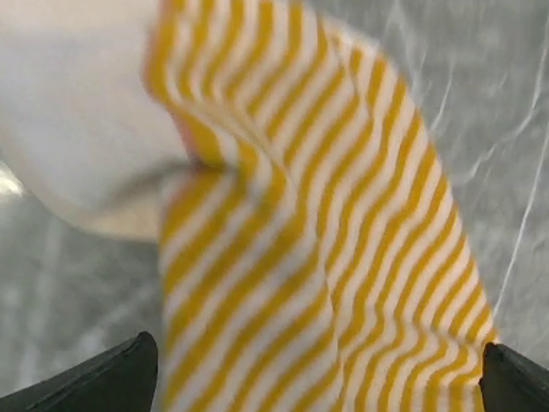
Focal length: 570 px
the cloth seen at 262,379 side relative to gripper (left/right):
left
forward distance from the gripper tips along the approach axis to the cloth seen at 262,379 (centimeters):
8
